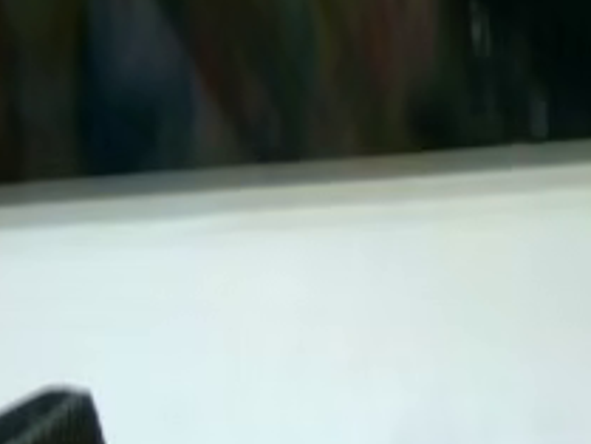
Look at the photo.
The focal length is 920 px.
Prompt: depth of the spot at pixel (482, 145)
[a] 2.81 metres
[b] 0.72 metres
[c] 1.42 metres
Response: [b] 0.72 metres

Prompt: depth of the spot at pixel (411, 12)
[a] 0.47 metres
[b] 1.07 metres
[c] 0.71 metres
Response: [c] 0.71 metres

Prompt: depth of the spot at pixel (507, 360)
[a] 1.39 metres
[b] 0.76 metres
Response: [b] 0.76 metres

Prompt: depth of the spot at pixel (303, 97)
[a] 1.09 metres
[b] 1.58 metres
[c] 0.75 metres
[d] 2.30 metres
Response: [c] 0.75 metres

